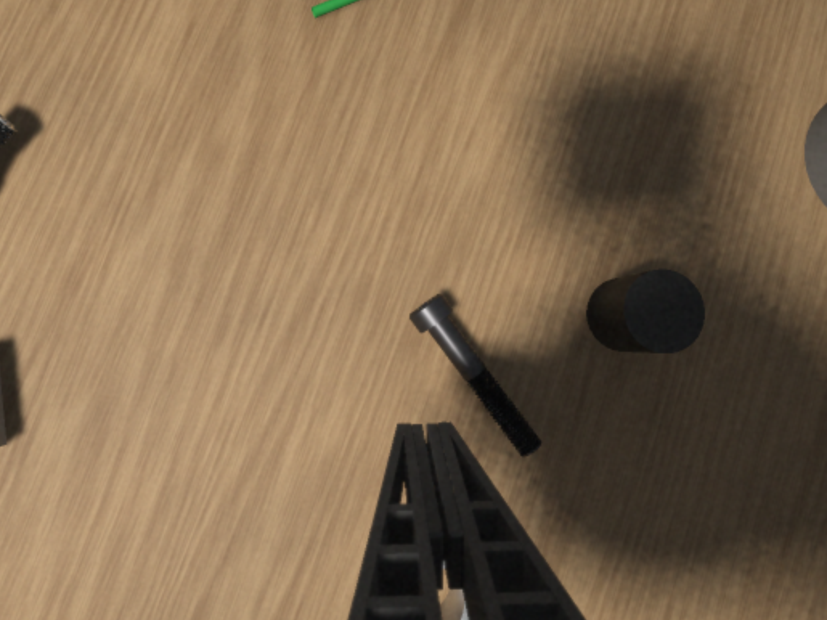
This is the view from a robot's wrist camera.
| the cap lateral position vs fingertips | 6.6 centimeters right |
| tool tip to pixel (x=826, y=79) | 19.5 centimeters |
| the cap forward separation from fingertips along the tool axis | 4.5 centimeters |
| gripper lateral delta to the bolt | 2.0 centimeters right |
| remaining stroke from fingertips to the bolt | 5.0 centimeters |
